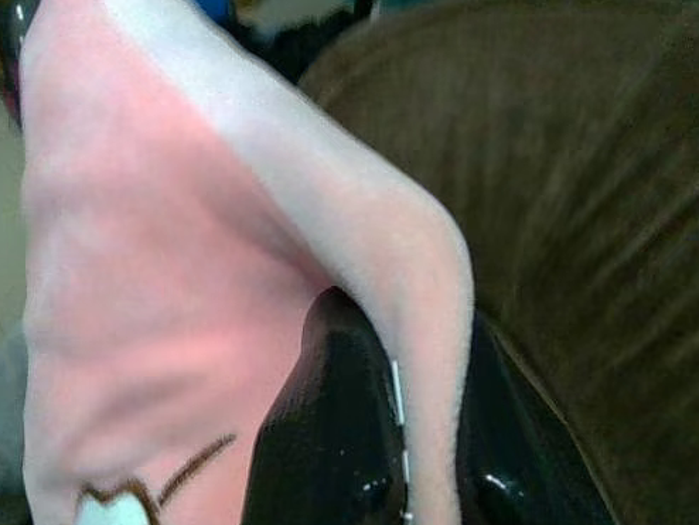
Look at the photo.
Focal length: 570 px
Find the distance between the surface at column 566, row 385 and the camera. approximately 56.8 centimeters
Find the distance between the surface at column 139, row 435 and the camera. approximately 12.8 centimeters
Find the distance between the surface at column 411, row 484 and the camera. approximately 6.2 centimeters
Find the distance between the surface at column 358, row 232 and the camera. approximately 7.6 centimeters
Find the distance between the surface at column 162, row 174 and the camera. approximately 12.2 centimeters
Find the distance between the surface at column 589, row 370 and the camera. approximately 54.2 centimeters
